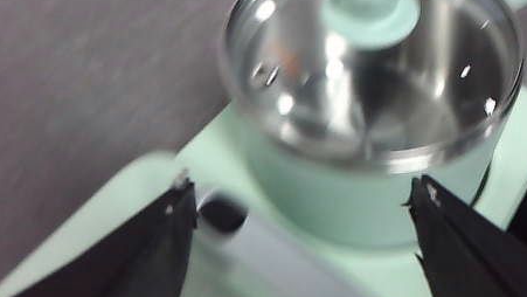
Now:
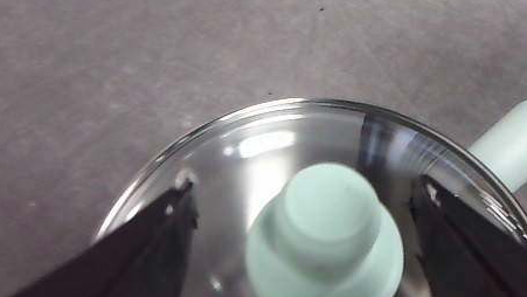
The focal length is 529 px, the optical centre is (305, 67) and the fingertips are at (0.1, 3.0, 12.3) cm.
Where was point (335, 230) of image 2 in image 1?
out of view
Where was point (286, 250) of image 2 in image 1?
[347, 4]
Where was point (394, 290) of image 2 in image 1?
[411, 28]
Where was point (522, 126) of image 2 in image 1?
out of view
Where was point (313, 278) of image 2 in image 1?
[362, 17]
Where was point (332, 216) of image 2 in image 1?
out of view
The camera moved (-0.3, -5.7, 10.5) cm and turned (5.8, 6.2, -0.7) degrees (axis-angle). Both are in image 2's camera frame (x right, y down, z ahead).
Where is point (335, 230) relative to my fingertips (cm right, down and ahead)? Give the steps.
In image 1: out of view, so can't triangulate
Depth ≈ 14.9 cm
Right of the camera = (x - centre x) * depth / focal length = (335 - 305) * 14.9 / 529 = 0.8 cm
Down from the camera = (y - centre y) * depth / focal length = (230 - 67) * 14.9 / 529 = 4.6 cm
Offset = (right, down, depth) - fingertips = (0.8, 4.6, 14.9) - (0.1, 3.0, 12.3) = (0.7, 1.6, 2.6) cm
Between the fingers? no
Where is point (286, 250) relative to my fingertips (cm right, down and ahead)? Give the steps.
In image 1: (347, 4)
Lens distortion: small
With the camera's turn undone = (347, 4) rotated by (-5.8, -6.2, 0.7) degrees = (290, 58)
Disparity in y = 58 - 250 = -192 px
Pixels from centre = 58 - 67 = -9 px
Depth = (focal length * move down - pixels from centre * move ahead) / disparity = (529 * (-5.7) - (-9) * 10.5) / (-192) = (-3015.3 - (-94.5)) / (-192) = -2920.8 / (-192) = 15.2 cm
Right of the camera = (x - centre x) * depth / focal length = (286 - 305) * 15.2 / 529 = -0.5 cm
Down from the camera = (y - centre y) * depth / focal length = (250 - 67) * 15.2 / 529 = 5.3 cm
Offset = (right, down, depth) - fingertips = (-0.5, 5.3, 15.2) - (0.1, 3.0, 12.3) = (-0.6, 2.3, 2.9) cm
Between the fingers? no
